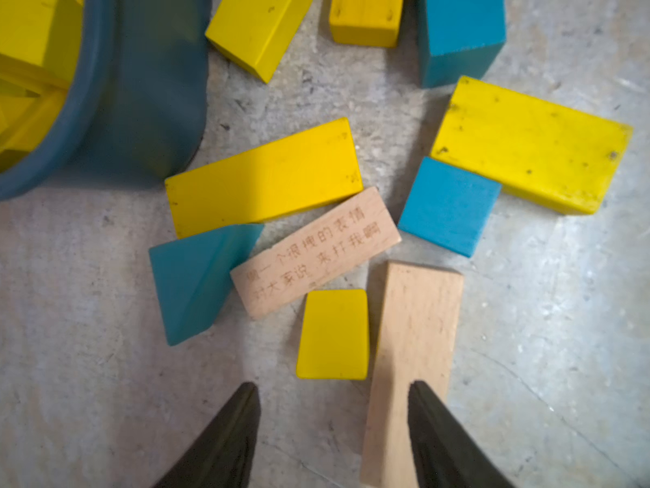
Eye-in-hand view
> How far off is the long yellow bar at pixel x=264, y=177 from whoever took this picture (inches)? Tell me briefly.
About 4.7 inches.
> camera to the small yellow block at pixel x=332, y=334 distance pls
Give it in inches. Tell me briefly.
I'd say 4.6 inches.
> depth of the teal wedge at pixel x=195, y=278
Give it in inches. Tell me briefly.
Somewhere near 4.4 inches.
